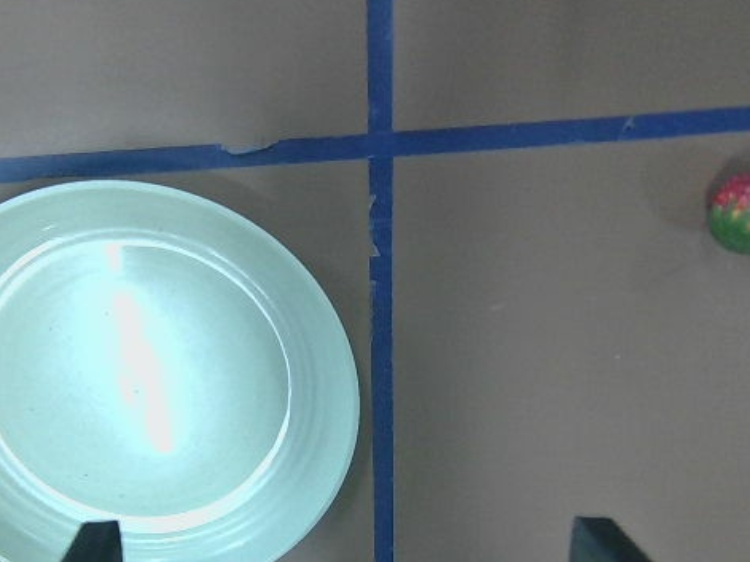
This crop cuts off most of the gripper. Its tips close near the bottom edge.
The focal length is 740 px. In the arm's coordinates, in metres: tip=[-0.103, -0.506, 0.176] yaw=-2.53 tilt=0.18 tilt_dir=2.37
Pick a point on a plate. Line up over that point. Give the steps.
Plate: pixel (113, 351)
Spot straight below the gripper: (313, 308)
Gap right in the picture ≈ -0.087 m
Gap up in the picture ≈ -0.022 m
Picture right, in the arm's axes = (cos(yaw), sin(yaw)) = (cos(-2.53), sin(-2.53)) = (-0.819, -0.574)
Picture up, in the arm's axes = (-sin(yaw), cos(yaw)) = (0.574, -0.819)
Move = gap right × picture right + gap up × picture up = -0.087 × (-0.819, -0.574) + (-0.022) × (0.574, -0.819) = (0.059, 0.068) m
Target = tip + move = (-0.103, -0.506) + (0.059, 0.068) = (-0.044, -0.438) m
Length of the move = √(0.059² + 0.068²) = 0.090 m
Lined up to begin with (within 0.02 m)? 0.090 ≥ 0.02, so no
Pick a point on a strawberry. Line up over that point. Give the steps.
Strawberry: pixel (747, 218)
Spot straight below the gripper: (313, 308)
Gap right in the picture ≈ 0.169 m
Gap up in the picture ≈ 0.034 m
Picture right, in the arm's axes = (cos(yaw), sin(yaw)) = (cos(-2.53), sin(-2.53)) = (-0.819, -0.574)
Picture up, in the arm's axes = (-sin(yaw), cos(yaw)) = (0.574, -0.819)
Move = gap right × picture right + gap up × picture up = 0.169 × (-0.819, -0.574) + 0.034 × (0.574, -0.819) = (-0.119, -0.125) m
Target = tip + move = (-0.103, -0.506) + (-0.119, -0.125) = (-0.222, -0.631) m
Length of the move = √((-0.119)² + (-0.125)²) = 0.173 m
Lined up to begin with (within 0.02 m)? 0.173 ≥ 0.02, so no
